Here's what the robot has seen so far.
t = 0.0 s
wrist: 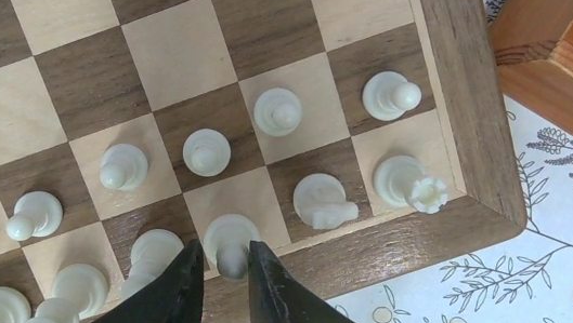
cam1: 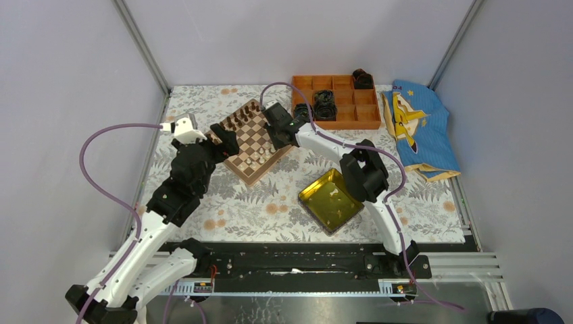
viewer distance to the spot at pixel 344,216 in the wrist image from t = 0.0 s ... 14.8 centimetres
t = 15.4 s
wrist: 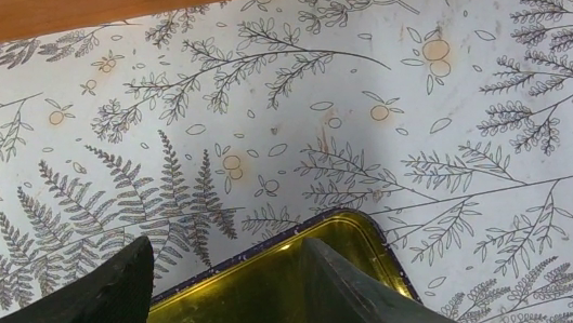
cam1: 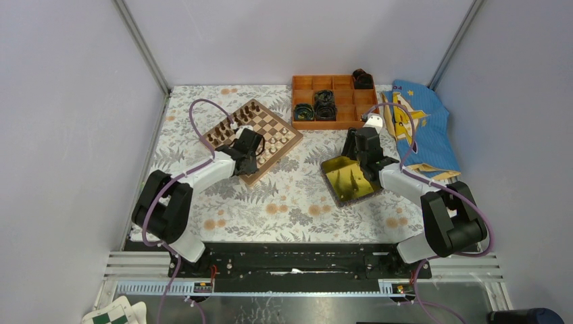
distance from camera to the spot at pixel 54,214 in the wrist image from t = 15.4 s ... 24.3 centimetres
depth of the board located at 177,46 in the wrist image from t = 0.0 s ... 15.3 centimetres
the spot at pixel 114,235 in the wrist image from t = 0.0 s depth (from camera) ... 15.8 centimetres
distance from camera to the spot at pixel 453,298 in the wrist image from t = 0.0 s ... 20.6 centimetres
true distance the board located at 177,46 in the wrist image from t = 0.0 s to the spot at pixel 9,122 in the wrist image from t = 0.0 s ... 6.2 centimetres
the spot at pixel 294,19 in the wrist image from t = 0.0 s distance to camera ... 15.7 centimetres
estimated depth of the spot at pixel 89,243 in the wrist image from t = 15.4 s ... 23.9 centimetres
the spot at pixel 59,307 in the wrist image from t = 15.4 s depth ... 8.2 centimetres
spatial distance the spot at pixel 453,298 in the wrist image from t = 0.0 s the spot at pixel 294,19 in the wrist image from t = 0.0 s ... 13.5 centimetres
